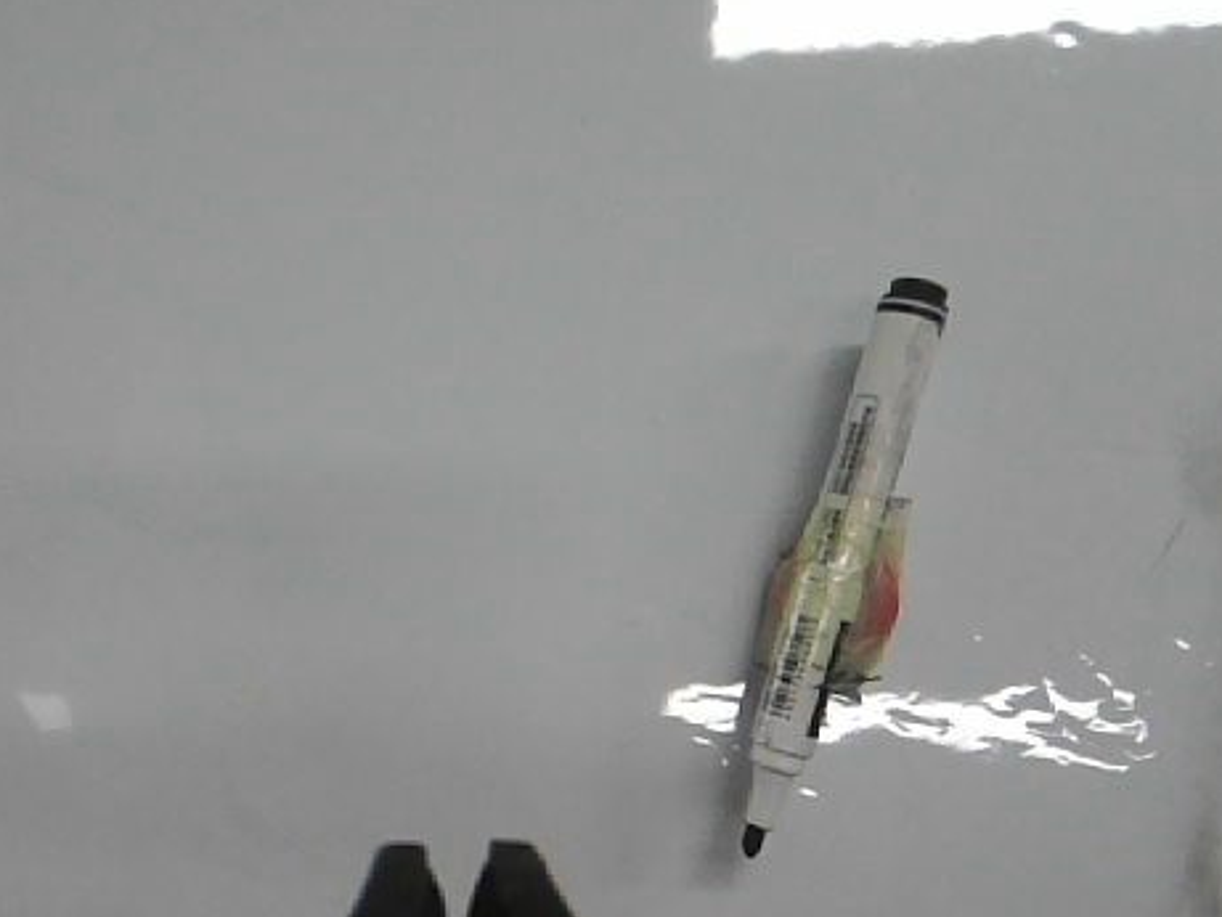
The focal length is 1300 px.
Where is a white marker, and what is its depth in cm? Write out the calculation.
Location: (844, 526)
Opposite edges: (742, 838), (927, 282)
Size in the image = √((927 − 742)² + (838 − 282)²) = 586 px
Physical size ≈ 13.3 cm
Depth = focal length × physical size / size in the image = 1300 × 13.3 / 586 = 29.5 cm
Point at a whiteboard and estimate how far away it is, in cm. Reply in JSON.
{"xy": [216, 441], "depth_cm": 34.0}
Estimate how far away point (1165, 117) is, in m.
0.32
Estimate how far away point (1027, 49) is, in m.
0.32
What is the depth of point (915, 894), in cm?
31.6
